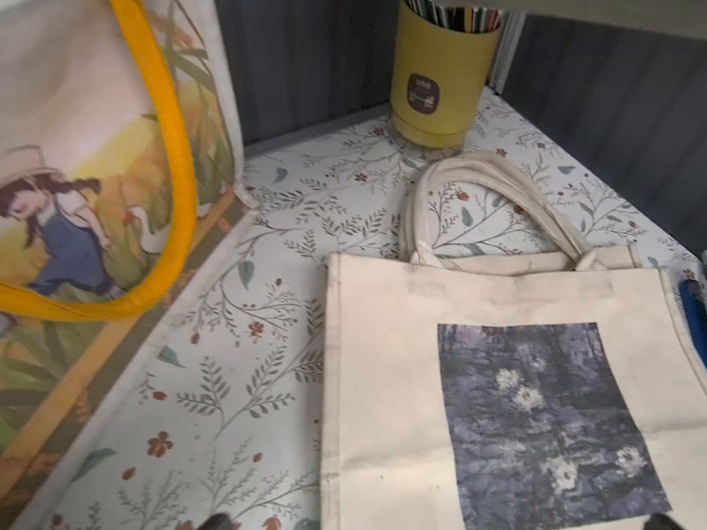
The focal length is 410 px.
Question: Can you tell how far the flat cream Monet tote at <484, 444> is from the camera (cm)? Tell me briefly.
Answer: It's 28.5cm away.

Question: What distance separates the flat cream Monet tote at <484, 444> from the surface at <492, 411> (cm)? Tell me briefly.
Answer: Around 2.8cm.

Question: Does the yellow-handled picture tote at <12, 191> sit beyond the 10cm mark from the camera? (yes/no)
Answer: yes

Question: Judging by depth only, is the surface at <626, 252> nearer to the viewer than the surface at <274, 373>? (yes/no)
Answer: no

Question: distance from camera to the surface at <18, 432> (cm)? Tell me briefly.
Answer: Around 29.0cm.

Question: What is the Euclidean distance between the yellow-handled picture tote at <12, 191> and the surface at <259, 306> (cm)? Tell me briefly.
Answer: Just about 18.0cm.

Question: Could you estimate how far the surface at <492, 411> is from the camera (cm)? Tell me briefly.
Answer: It's 30.2cm away.

